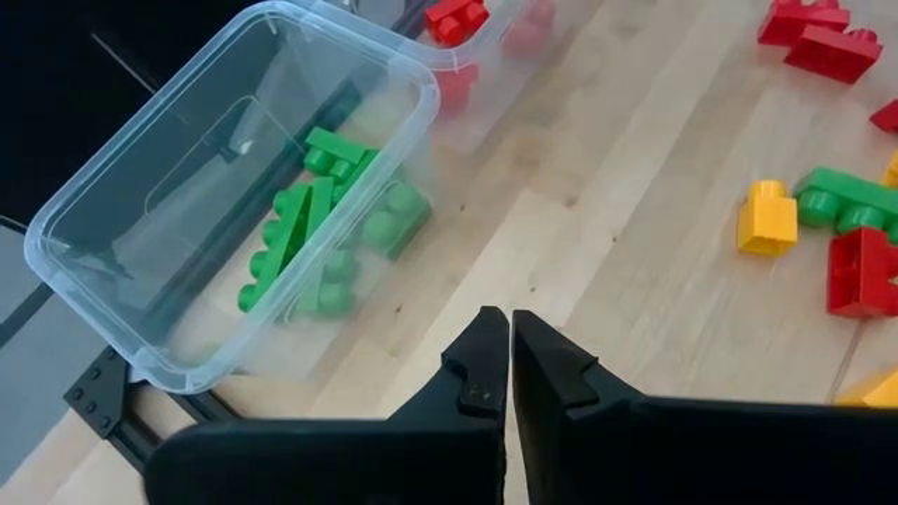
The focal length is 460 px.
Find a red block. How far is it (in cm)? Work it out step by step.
Pixel: (862, 292)
Edges: (862, 227), (862, 317)
Span in pixels = 317 - 227 = 90 px
True span ≈ 6.7 cm
Distance from the camera = focal length × true span / span in pixels = 460 × 6.7 / 90 = 34.2 cm
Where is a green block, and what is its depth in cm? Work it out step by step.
Pixel: (843, 201)
Edges: (841, 233), (855, 176)
Span in pixels = √((855 - 841)² + (233 - 176)²) = 59 px
True span ≈ 4.6 cm
Distance from the camera = focal length × true span / span in pixels = 460 × 4.6 / 59 = 35.9 cm
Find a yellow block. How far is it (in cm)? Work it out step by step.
Pixel: (768, 215)
Edges: (766, 254), (770, 181)
Span in pixels = √((770 - 766)² + (254 - 181)²) = 73 px
True span ≈ 5.9 cm
Distance from the camera = focal length × true span / span in pixels = 460 × 5.9 / 73 = 37.2 cm
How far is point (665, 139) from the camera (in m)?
0.425
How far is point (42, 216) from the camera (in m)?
0.308
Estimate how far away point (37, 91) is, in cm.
112.9
